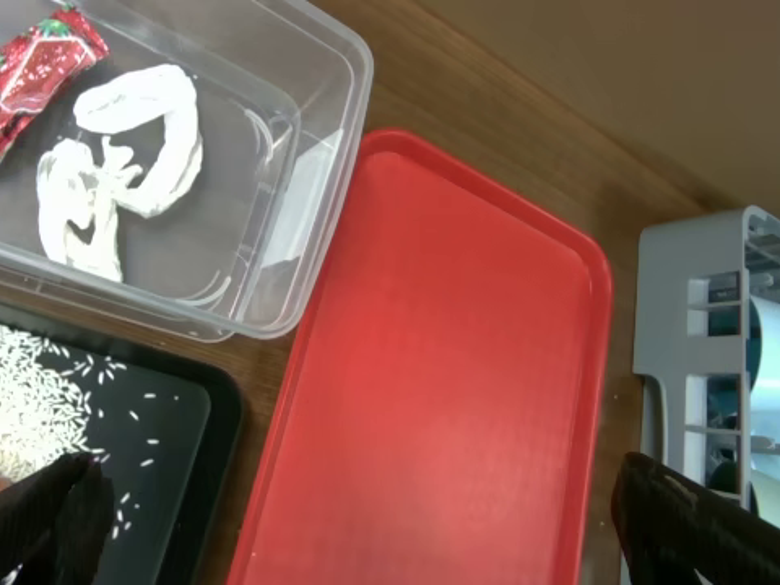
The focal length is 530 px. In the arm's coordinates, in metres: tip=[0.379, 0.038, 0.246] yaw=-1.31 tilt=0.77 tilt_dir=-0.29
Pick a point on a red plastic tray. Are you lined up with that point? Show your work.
Red plastic tray: at (420, 488)
Spot straight below the gripper: (167, 415)
Offset right in the picture ≈ 0.184 m
Offset up in the picture ≈ -0.056 m
Picture right, in the arm's axes = (cos(yaw), sin(yaw)) = (cos(-1.31), sin(-1.31)) = (0.258, -0.966)
Picture up, in the arm's axes = (-sin(yaw), cos(yaw)) = (0.966, 0.258)
Move = offset right × picture right + offset up × picture up = 0.184 × (0.258, -0.966) + (-0.056) × (0.966, 0.258) = (-0.007, -0.192) m
Target = tip + move = (0.379, 0.038) + (-0.007, -0.192) = (0.372, -0.154) m
Length of the move = √((-0.007)² + (-0.192)²) = 0.192 m
Lined up (within 0.02 m)? 0.192 ≥ 0.02, so no
